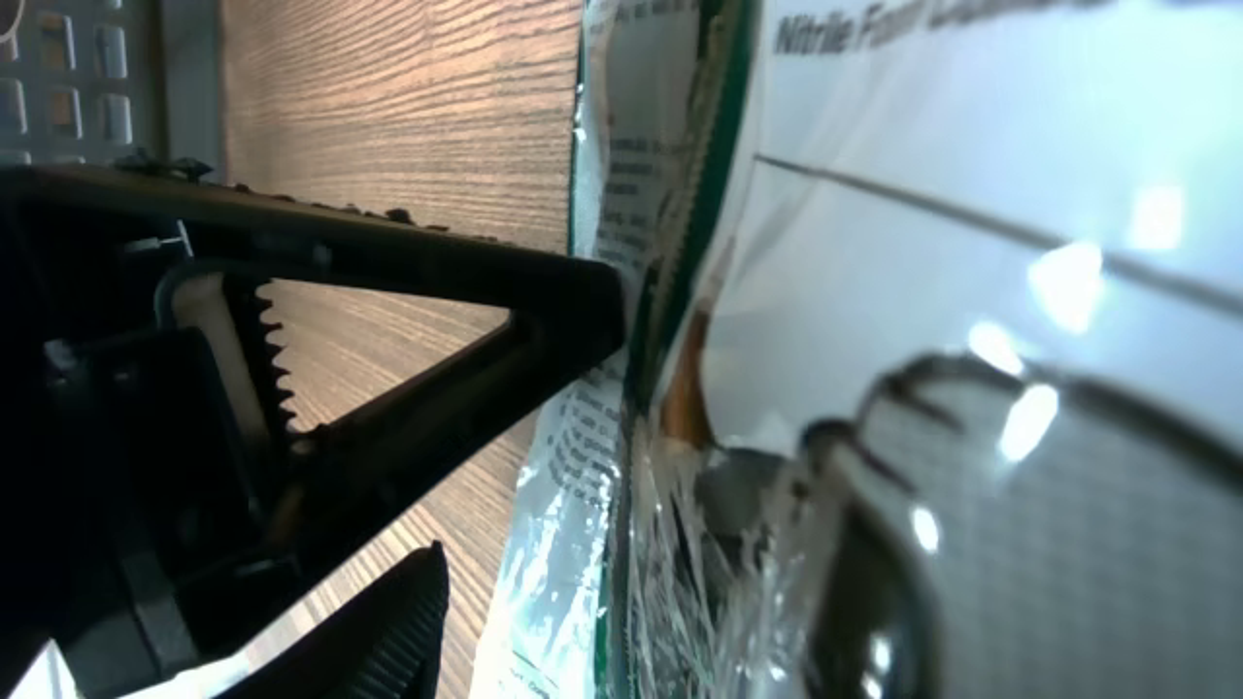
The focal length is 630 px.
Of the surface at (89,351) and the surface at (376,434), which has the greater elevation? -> Of the surface at (89,351) and the surface at (376,434), the surface at (89,351) is higher.
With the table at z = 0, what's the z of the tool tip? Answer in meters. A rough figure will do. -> To bring its tips level with the table, the hand must descend 0.02 meters.
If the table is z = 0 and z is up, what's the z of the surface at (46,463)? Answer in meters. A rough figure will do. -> The surface at (46,463) is 0.08 meters above the table.
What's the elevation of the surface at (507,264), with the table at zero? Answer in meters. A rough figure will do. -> The surface at (507,264) is 0.03 meters above the table.
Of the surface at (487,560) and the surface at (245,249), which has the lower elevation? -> Of the surface at (487,560) and the surface at (245,249), the surface at (487,560) is lower.
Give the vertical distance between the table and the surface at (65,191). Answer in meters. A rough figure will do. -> Relative to the table, the height of the surface at (65,191) is 0.08 meters.
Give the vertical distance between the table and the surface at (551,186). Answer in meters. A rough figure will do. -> Measured up from the table, the surface at (551,186) is at 0.00 meters.
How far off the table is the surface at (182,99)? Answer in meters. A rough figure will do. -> Relative to the table, the height of the surface at (182,99) is 0.02 meters.
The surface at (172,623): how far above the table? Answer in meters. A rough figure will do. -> The surface at (172,623) is 0.08 meters above the table.
